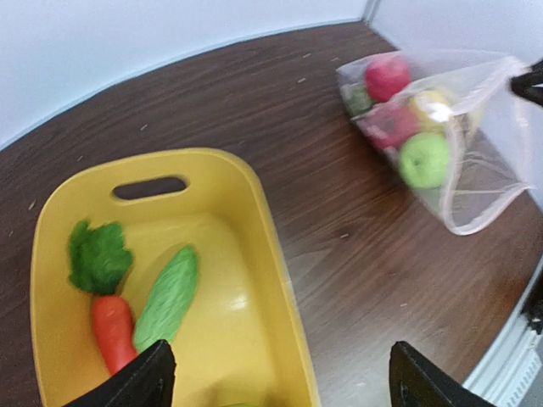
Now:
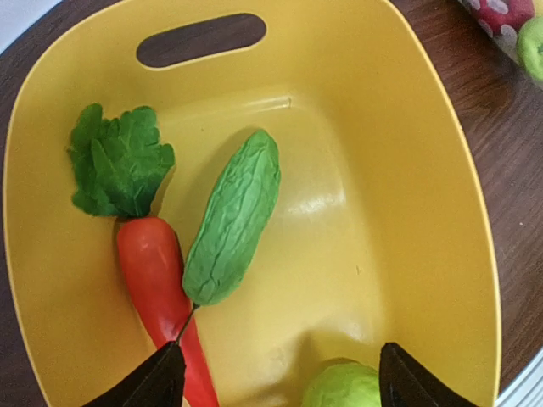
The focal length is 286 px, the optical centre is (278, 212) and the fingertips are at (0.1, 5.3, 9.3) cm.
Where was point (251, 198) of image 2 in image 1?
[177, 289]
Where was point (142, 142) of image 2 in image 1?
[112, 247]
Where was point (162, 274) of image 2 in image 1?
[119, 332]
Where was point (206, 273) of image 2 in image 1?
[147, 334]
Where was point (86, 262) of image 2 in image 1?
[73, 318]
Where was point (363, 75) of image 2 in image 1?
[245, 213]
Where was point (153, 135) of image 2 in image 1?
[119, 242]
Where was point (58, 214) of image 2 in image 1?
[58, 286]
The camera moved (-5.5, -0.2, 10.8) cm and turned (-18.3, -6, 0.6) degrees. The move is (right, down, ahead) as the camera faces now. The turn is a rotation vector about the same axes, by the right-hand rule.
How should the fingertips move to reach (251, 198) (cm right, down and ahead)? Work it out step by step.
Same point in image 1: (177, 289)
Lens distortion: too large to triangulate
Estimated depth ≈ 17.7 cm
Right of the camera = (x - centre x) * depth / focal length = (251 - 278) * 17.7 / 286 = -1.7 cm
Down from the camera = (y - centre y) * depth / focal length = (198 - 212) * 17.7 / 286 = -0.9 cm
From the fingertips = (right, down, depth) - fingertips = (-1.7, -0.9, 17.7) - (0.1, 5.3, 9.3) = (-1.8, -6.2, 8.4) cm
Is that point where the fingertips would close? no
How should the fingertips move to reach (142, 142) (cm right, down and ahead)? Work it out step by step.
Same point in image 1: (112, 247)
Lens distortion: too large to triangulate
Estimated depth ≈ 19.8 cm
Right of the camera ≈ -10.4 cm
Down from the camera ≈ -5.3 cm
From the fingertips = (right, down, depth) - fingertips = (-10.4, -5.3, 19.8) - (0.1, 5.3, 9.3) = (-10.5, -10.6, 10.5) cm
Is that point where the fingertips would close? no
